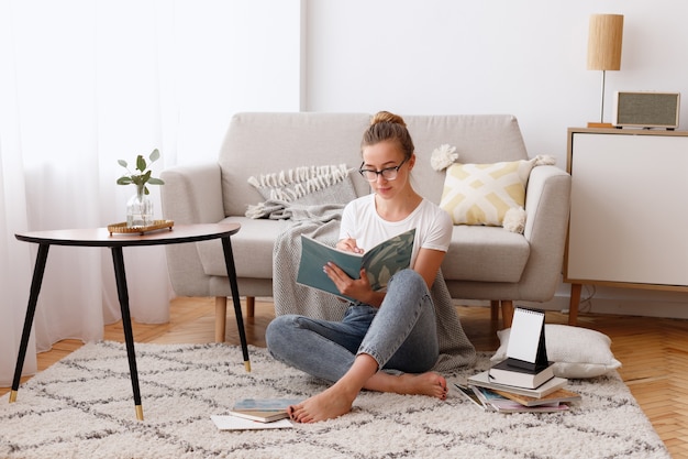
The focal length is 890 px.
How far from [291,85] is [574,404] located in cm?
229

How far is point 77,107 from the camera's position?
3.48m

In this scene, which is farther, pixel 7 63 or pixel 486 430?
pixel 7 63

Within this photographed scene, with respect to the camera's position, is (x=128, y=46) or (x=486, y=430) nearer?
(x=486, y=430)

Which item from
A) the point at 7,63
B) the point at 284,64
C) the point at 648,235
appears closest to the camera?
the point at 7,63

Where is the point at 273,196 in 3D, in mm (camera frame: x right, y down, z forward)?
(-289, -135, 3652)

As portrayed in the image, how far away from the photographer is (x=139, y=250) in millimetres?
3865

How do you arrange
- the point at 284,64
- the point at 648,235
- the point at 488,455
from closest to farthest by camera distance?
the point at 488,455 < the point at 648,235 < the point at 284,64

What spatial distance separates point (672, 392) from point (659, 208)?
996mm

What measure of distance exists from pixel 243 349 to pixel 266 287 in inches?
14.6

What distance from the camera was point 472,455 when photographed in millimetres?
2184

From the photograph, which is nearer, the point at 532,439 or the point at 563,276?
the point at 532,439

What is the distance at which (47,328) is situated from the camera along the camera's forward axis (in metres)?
3.38

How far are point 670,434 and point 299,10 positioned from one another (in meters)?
2.64

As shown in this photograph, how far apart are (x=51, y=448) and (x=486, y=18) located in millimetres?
2812

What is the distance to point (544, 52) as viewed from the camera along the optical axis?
4094 millimetres

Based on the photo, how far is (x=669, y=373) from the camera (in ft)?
10.1

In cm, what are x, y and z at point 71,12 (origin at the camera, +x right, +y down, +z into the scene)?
(-104, -83, 343)

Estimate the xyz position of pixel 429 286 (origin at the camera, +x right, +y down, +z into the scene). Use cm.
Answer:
(25, 17, 265)

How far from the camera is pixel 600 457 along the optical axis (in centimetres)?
218

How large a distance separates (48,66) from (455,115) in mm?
1663

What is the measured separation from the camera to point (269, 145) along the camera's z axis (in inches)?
149

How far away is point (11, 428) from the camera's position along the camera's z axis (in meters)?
2.35
